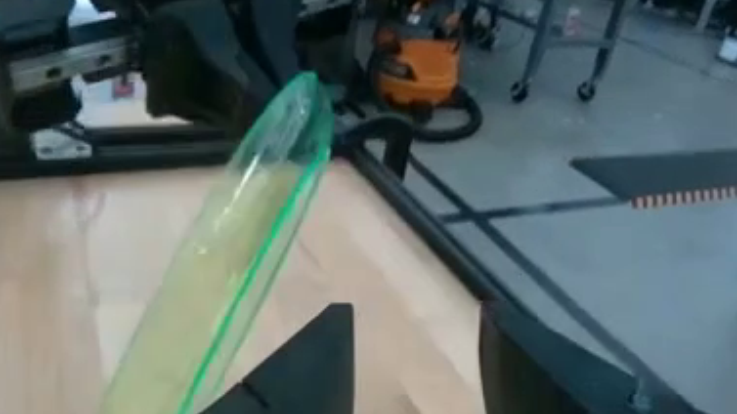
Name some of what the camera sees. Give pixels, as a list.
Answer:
- plate (221, 286)

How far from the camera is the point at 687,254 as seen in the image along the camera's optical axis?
8.272 ft

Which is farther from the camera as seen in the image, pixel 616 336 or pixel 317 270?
pixel 616 336

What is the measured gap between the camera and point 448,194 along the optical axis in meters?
2.64

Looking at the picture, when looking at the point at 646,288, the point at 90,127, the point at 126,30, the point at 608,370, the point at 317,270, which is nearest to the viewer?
the point at 608,370

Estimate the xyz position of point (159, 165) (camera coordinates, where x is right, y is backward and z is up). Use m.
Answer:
(-0.216, -0.648, 0.043)

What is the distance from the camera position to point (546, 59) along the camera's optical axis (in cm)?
467.8

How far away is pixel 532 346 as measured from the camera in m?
0.09

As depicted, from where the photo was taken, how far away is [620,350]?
1930 mm

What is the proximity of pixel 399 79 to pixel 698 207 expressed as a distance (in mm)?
1534

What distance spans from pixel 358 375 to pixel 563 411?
14.87 inches

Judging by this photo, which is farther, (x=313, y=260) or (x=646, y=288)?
(x=646, y=288)

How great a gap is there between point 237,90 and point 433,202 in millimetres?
2339

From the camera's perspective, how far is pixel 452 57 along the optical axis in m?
3.34

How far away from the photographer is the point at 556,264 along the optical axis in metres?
2.31

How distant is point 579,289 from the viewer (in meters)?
2.19

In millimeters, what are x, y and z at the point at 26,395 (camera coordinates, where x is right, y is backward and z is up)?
(-208, -375, -114)

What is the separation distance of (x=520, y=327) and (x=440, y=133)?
3099mm
